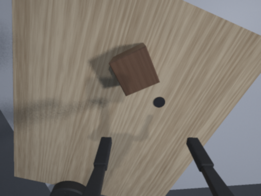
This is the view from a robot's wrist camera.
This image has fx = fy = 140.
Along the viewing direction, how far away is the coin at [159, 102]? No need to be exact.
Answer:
About 24 cm.
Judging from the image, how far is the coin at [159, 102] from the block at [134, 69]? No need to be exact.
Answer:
About 9 cm.
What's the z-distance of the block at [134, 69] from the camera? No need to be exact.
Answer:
About 17 cm.
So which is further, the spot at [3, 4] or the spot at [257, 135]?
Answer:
The spot at [257, 135].
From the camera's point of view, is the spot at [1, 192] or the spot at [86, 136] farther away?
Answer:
The spot at [1, 192].
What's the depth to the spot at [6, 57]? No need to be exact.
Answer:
About 21 cm.
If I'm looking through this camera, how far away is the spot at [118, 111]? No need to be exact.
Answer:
About 25 cm.
